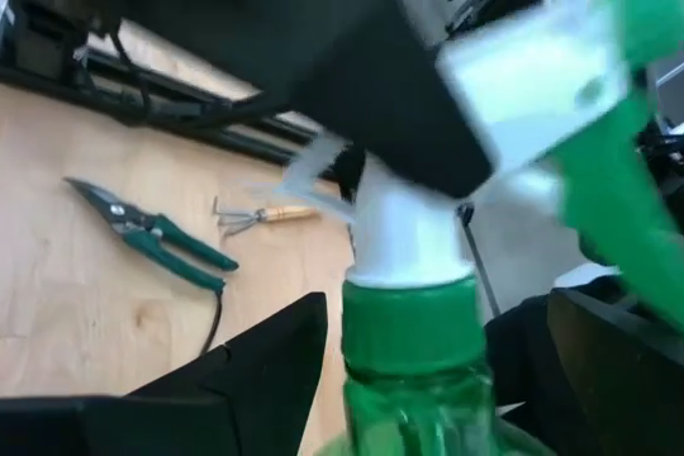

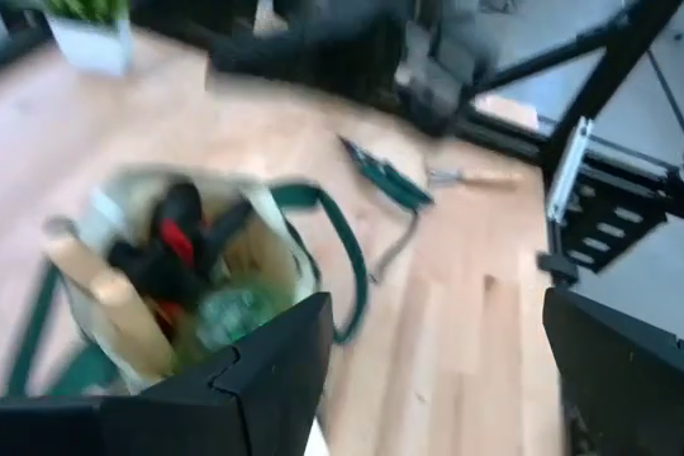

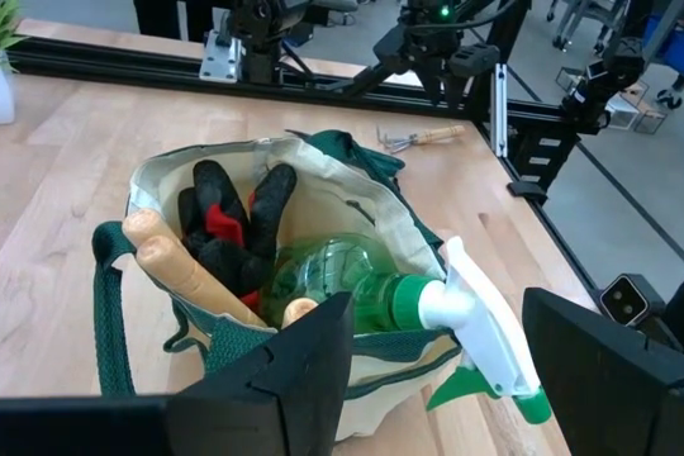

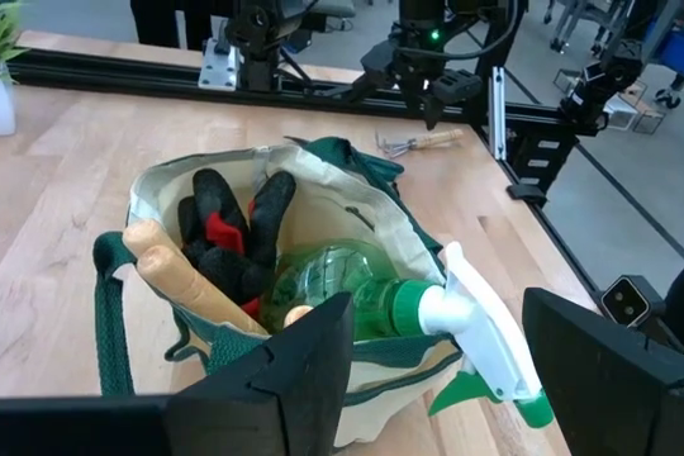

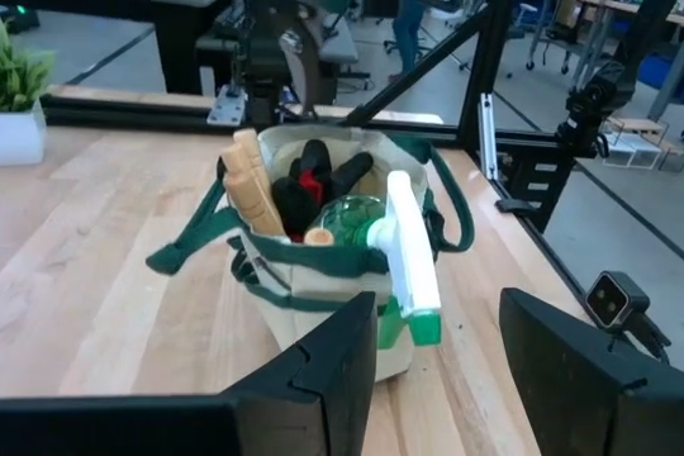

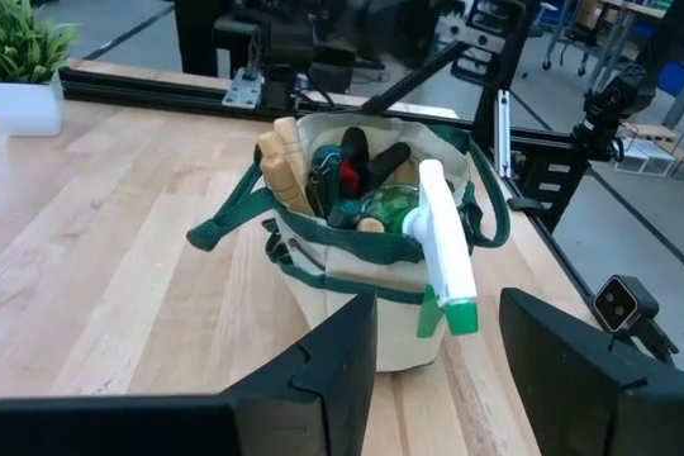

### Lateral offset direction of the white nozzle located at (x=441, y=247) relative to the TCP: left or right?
Right

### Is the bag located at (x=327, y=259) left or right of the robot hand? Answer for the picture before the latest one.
Left

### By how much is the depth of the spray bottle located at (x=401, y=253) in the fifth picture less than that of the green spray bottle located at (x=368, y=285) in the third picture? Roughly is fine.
4 cm

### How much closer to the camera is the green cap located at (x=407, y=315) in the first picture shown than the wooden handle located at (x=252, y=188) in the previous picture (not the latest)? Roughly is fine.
16 cm

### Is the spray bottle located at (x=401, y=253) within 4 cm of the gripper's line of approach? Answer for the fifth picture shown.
Yes

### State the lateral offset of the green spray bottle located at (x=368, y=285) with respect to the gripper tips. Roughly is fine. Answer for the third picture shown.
Left 3 cm

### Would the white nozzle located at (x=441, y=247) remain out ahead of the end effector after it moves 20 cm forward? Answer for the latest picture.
No

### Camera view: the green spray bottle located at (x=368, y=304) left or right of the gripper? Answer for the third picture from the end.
Left

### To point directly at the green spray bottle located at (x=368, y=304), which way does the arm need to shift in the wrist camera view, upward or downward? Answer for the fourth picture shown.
Down

